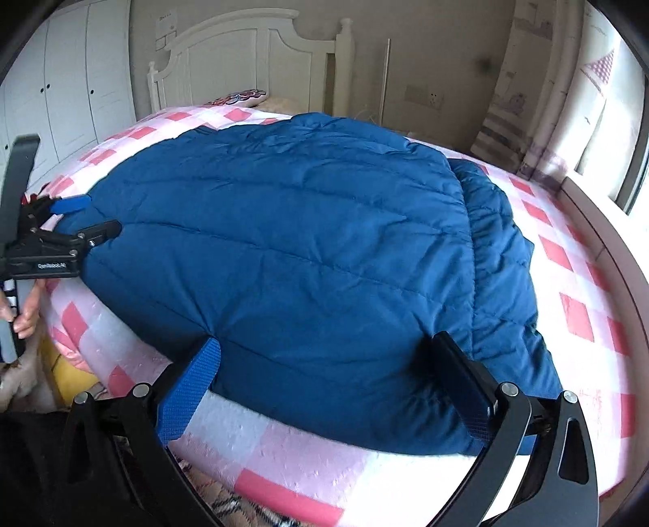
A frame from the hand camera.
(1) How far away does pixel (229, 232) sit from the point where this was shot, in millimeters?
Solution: roughly 141 millimeters
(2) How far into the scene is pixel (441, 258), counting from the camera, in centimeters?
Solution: roughly 13.1 centimeters
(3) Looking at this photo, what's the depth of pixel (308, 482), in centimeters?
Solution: roughly 9.2 centimeters
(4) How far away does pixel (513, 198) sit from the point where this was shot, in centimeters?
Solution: roughly 32.5 centimeters
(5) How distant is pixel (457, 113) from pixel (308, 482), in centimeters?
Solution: roughly 127.7 centimeters
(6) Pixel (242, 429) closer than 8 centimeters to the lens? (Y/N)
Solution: N
